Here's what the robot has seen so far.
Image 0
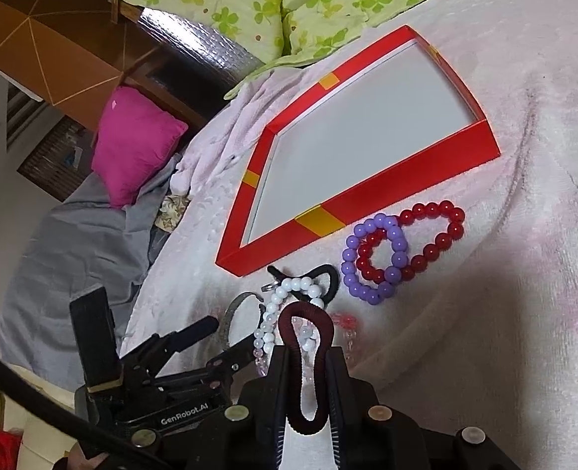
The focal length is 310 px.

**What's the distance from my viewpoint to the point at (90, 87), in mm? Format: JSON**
{"value_mm": 901}

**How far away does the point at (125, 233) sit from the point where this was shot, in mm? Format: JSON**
{"value_mm": 830}

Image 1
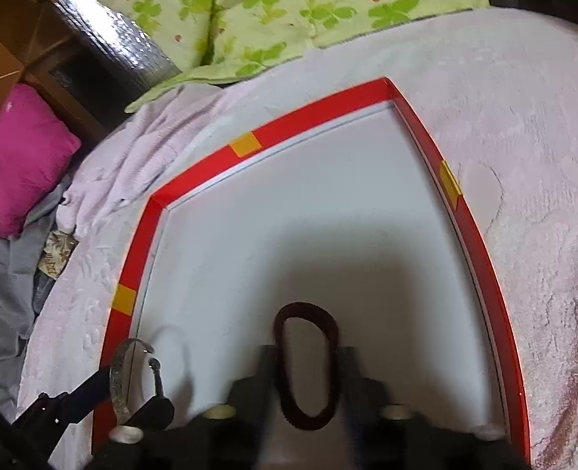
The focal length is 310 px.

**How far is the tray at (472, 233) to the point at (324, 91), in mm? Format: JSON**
{"value_mm": 266}

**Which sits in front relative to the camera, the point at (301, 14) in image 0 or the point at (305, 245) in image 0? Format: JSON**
{"value": "point at (305, 245) in image 0"}

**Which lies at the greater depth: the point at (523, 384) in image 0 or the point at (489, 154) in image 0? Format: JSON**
{"value": "point at (489, 154) in image 0"}

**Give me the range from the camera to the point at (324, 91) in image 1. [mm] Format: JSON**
{"value_mm": 320}

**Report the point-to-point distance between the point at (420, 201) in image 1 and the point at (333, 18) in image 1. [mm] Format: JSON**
{"value_mm": 513}

